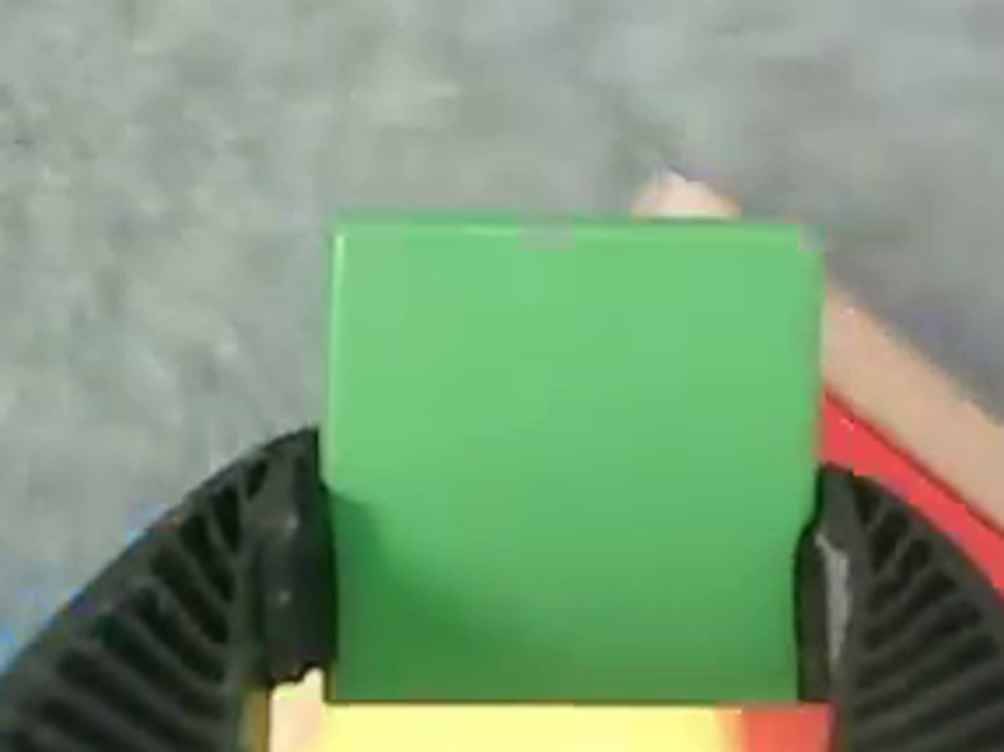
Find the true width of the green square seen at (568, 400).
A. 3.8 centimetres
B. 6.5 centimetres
A

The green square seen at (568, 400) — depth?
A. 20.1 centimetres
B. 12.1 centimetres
B

